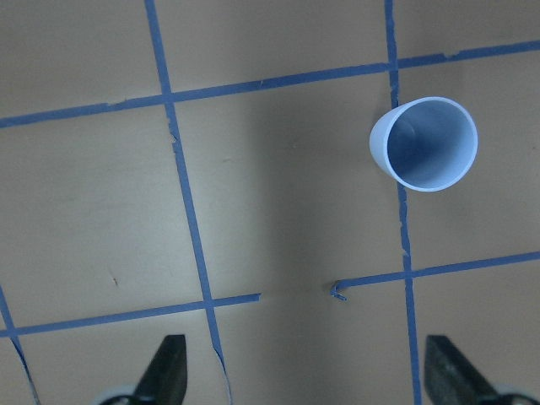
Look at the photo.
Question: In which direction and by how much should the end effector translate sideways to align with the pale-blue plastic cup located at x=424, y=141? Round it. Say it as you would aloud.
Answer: Fifteen centimetres to the right

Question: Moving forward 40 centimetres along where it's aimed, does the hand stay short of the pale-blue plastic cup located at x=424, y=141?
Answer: No

